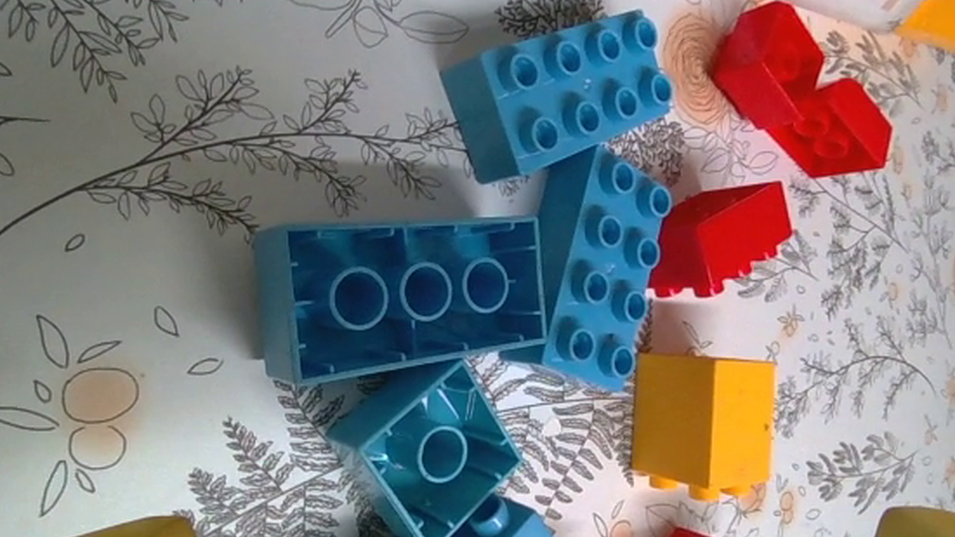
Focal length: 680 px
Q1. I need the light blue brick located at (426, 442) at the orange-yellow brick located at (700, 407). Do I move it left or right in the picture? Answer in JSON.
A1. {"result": "right"}

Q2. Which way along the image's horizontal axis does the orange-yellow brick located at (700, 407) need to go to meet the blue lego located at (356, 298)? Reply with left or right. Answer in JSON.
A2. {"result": "left"}

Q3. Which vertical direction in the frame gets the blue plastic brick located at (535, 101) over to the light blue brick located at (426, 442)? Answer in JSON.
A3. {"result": "down"}

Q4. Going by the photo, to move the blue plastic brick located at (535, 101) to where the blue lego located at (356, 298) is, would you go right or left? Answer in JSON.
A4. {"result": "left"}

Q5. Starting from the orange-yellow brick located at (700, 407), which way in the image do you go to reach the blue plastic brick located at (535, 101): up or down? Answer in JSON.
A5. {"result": "up"}

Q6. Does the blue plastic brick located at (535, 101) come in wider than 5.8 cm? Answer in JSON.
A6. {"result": false}

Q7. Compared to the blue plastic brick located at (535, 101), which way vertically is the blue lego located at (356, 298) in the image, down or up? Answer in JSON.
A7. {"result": "down"}

